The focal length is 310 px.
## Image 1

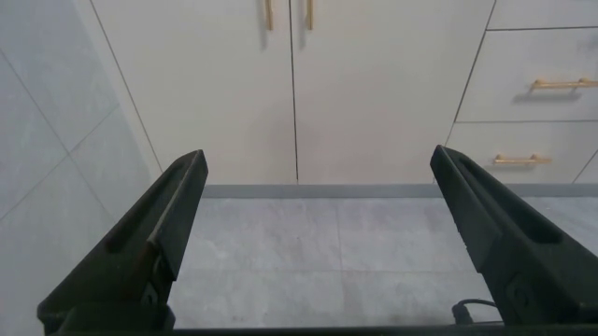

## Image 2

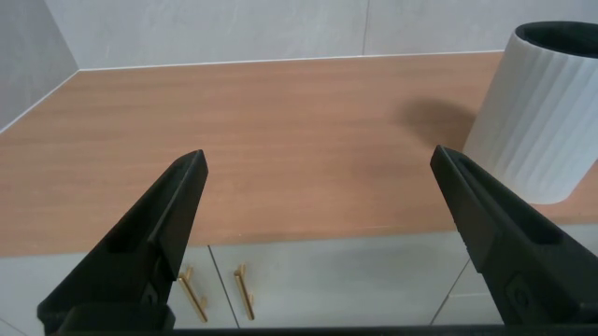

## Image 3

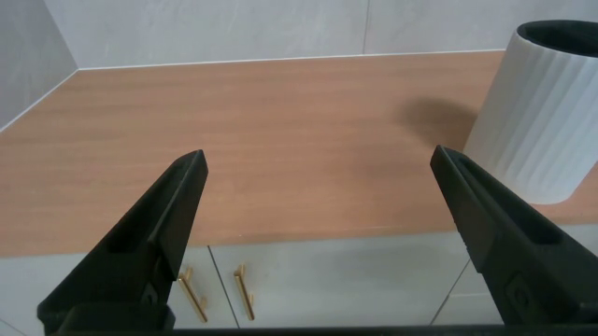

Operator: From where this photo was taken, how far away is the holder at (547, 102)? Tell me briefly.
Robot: Around 13.7 in.
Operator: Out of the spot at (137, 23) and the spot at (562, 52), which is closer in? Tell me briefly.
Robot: Pretty sure it's the spot at (562, 52).
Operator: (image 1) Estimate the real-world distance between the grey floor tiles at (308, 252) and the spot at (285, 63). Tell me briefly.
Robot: About 21.0 in.
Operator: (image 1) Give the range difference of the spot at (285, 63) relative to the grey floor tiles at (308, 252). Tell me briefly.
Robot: Approximately -7.6 in.
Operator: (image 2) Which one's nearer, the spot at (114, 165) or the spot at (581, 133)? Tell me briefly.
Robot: The spot at (581, 133) sits closer.
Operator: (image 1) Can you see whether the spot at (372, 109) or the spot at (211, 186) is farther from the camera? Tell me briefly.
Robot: The spot at (211, 186) sits farther back.
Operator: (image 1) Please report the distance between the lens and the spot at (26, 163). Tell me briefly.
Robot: 19.9 in or so.
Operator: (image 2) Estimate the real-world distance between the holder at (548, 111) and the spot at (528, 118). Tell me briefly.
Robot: roughly 0.8 in
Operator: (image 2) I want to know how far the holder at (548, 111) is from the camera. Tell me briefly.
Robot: It's about 13.9 in away.
